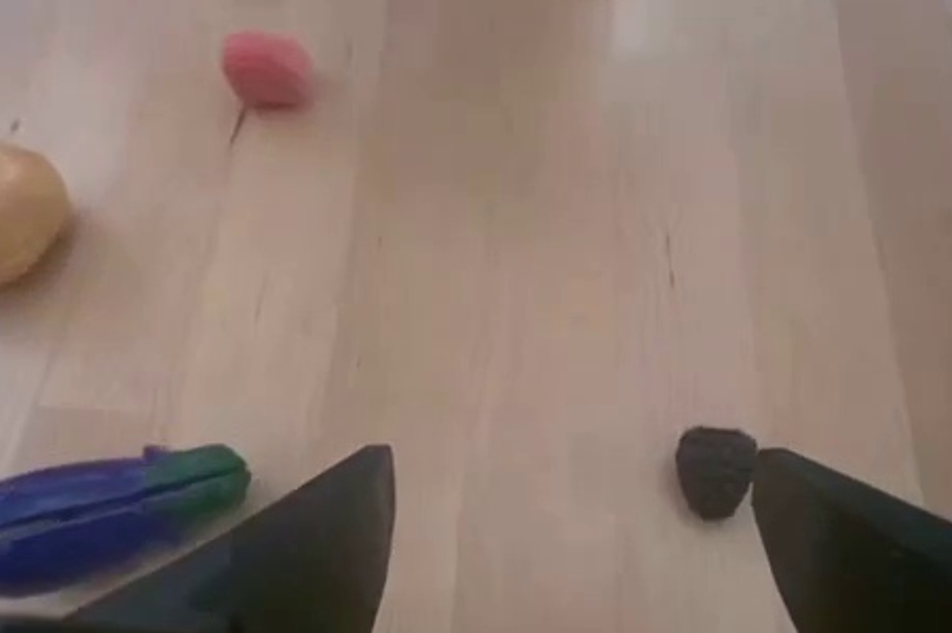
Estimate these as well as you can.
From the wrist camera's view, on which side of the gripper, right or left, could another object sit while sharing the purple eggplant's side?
left

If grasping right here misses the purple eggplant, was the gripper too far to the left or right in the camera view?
right

